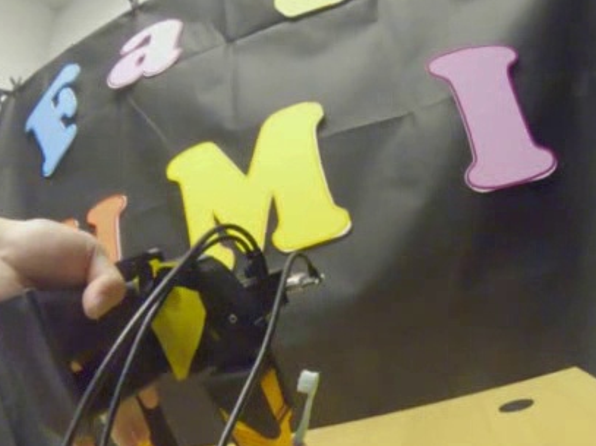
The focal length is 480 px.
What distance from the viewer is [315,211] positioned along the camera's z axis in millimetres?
859

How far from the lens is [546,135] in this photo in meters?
0.692

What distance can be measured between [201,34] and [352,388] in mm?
1108

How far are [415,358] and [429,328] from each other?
0.065m

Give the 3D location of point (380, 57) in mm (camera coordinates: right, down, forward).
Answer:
(140, -397, 922)

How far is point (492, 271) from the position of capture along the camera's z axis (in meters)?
0.699

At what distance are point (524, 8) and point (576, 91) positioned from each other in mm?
245

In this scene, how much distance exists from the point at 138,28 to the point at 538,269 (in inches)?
57.65

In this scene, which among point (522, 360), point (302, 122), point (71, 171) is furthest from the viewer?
point (71, 171)

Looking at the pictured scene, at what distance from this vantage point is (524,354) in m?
0.660

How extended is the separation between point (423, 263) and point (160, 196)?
64.7 centimetres

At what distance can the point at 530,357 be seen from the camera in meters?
0.655

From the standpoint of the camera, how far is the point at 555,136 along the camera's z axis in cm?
68.6

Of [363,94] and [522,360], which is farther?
[363,94]

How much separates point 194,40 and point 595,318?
124.8cm

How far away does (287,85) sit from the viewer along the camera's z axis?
1.001 meters

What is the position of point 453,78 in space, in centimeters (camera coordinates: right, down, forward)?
(25.3, -30.8, 78.5)

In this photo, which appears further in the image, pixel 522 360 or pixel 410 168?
pixel 410 168

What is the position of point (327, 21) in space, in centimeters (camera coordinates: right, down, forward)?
(2.5, -55.3, 103.7)

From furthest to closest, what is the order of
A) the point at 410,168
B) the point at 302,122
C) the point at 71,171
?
1. the point at 71,171
2. the point at 302,122
3. the point at 410,168

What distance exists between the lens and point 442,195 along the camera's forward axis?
0.748m

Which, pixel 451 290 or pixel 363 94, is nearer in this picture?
pixel 451 290

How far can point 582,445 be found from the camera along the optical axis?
1.133 ft
